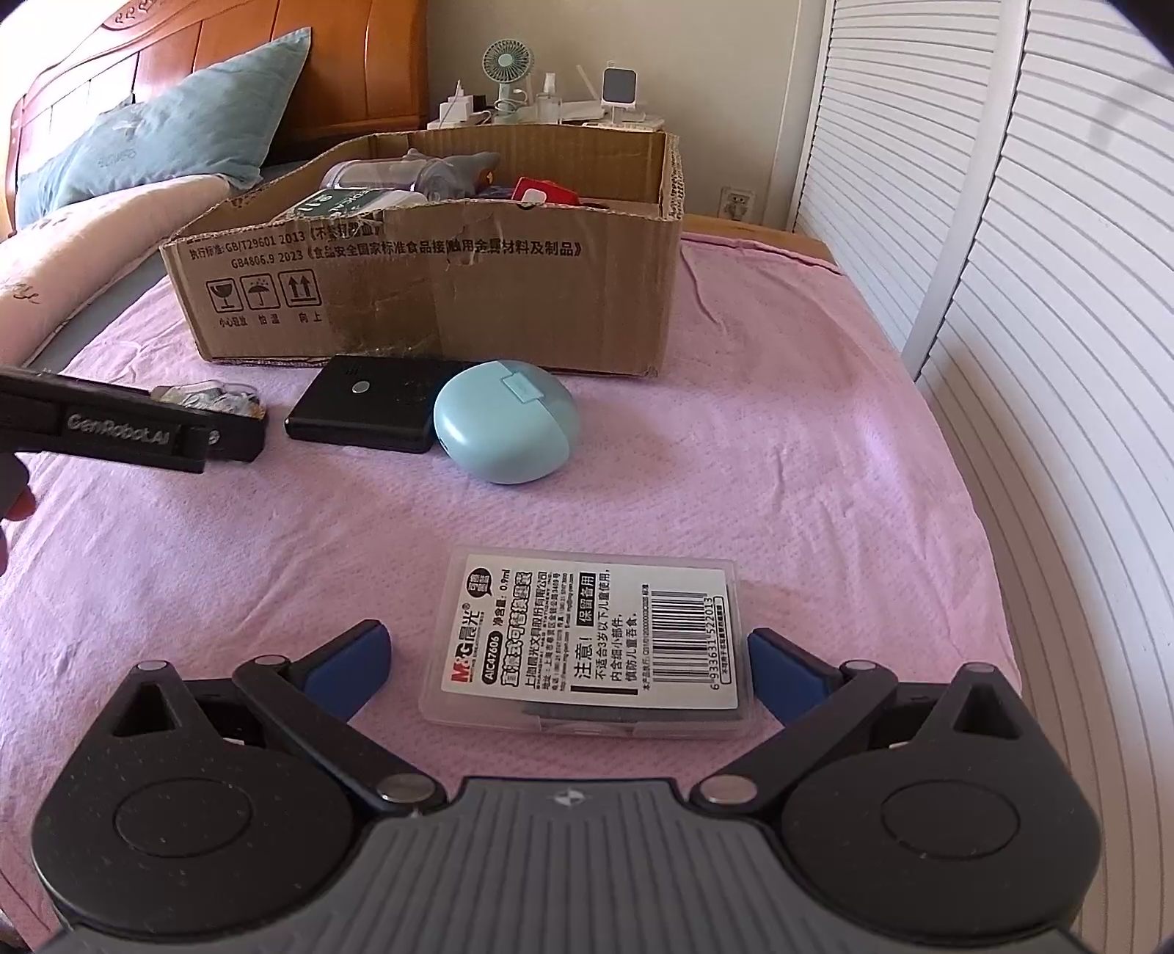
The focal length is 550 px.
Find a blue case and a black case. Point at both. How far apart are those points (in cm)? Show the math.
Blue case: pixel (507, 423), depth ~ 18.7 cm
Black case: pixel (367, 404), depth ~ 21.0 cm
Difference in the image plane ~ 6.2 cm
Depth difference = 21.0 - 18.7 = 2.3 cm
Distance = sqrt(difference in the image plane**2 + depth difference**2) = sqrt(6.2**2 + 2.3**2) = 6.6 cm
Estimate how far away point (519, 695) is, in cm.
13.4
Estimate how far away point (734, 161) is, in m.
1.067
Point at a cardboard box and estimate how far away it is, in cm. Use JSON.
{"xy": [441, 294], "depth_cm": 21.0}
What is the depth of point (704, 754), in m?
0.131
